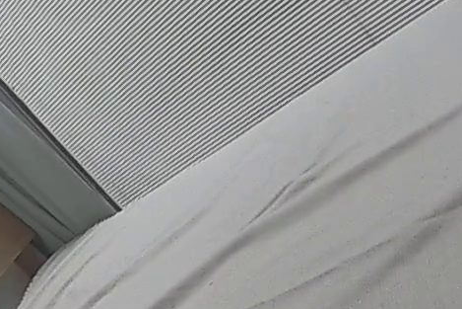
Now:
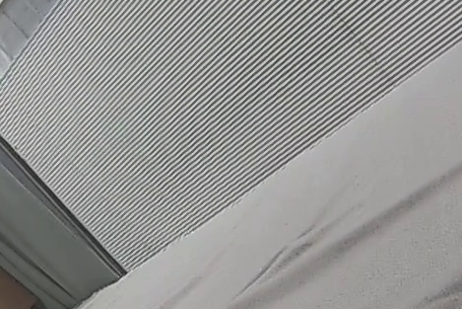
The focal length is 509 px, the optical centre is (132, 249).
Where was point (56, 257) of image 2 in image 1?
[53, 191]
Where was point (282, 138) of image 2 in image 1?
[273, 82]
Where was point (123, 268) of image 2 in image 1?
[118, 201]
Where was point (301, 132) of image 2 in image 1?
[291, 78]
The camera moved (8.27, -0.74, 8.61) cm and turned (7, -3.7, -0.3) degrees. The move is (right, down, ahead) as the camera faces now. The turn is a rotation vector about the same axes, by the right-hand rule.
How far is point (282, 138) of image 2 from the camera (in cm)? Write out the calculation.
In image 1: (273, 82)
Lens distortion: too large to triangulate
Estimated depth ≈ 109.2 cm
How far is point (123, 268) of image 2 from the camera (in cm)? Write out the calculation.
In image 1: (118, 201)
Lens distortion: small
With the camera's turn undone = (118, 201) rotated by (-7, 3.7, 0.3) degrees = (151, 263)
Parallax in x = 151 - 123 = 28 px
Pixels from centre = 151 - 132 = 19 px
Depth = (focal length * move right - pixels from centre * move ahead) / parallax = (509 * 8.27 - 19 * 8.61) / 28 = (4209.43 - 163.59) / 28 = 4045.84 / 28 = 144.5 cm
